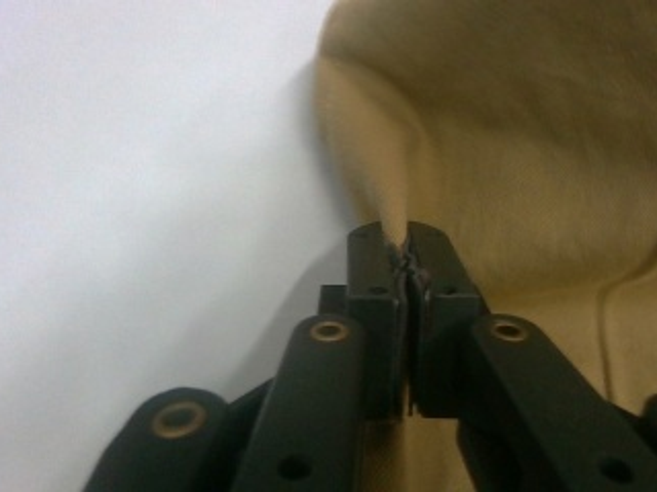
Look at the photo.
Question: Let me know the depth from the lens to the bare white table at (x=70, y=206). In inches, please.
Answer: roughly 4.6 inches

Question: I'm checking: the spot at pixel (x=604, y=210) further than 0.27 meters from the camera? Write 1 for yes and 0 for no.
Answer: 0

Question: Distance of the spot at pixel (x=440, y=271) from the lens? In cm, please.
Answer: roughly 8.5 centimeters

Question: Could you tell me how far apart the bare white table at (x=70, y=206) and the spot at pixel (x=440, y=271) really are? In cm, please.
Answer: roughly 9.4 centimeters

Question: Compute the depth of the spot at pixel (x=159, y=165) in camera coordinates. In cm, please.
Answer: roughly 12.0 centimeters

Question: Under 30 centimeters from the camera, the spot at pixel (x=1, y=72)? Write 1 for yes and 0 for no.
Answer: 1

